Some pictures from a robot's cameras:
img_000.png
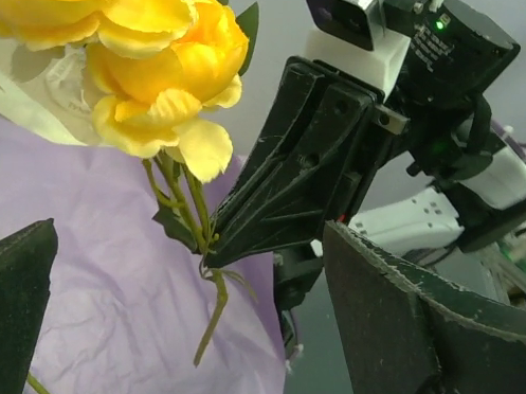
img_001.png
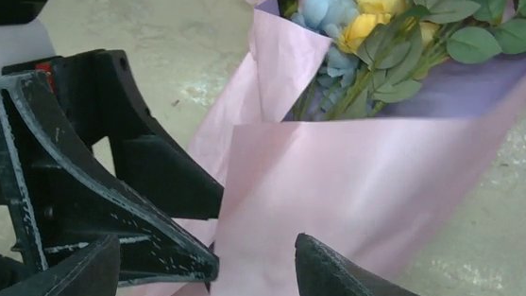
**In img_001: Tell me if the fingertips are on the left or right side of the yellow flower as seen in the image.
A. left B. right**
A.

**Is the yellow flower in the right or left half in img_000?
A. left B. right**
A.

